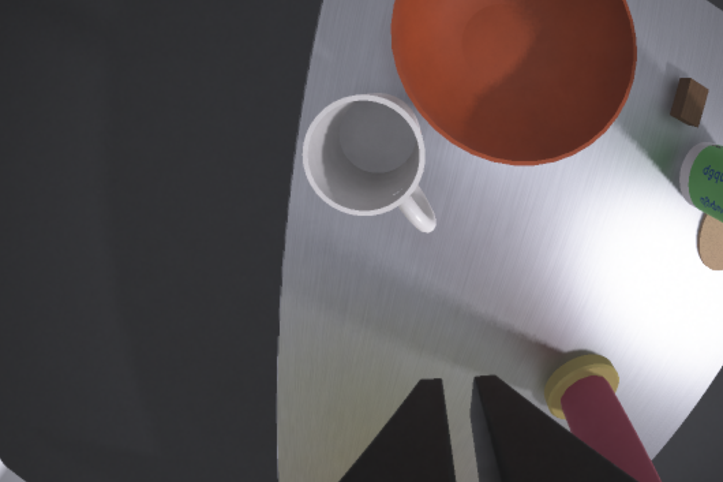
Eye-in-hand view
> Give me the fingertip distance to the bowl near (513, 43). (Unit: inches)
10.4 inches
> Is the mug near (369, 159) leftward or rightward of the gripper?
left
> 4 inches forward along the gripper axis — would that still leave it short of the block near (689, 101)?
yes
> Operator question: how far should I jog the arm left/right and up/down to center on the block near (689, 101)? (Unit: inches)
9.4 inches right and 3.7 inches up
> How far must I translate sideways so my jaws align with the coaster near (719, 243)? (Unit: inches)
13.1 inches right
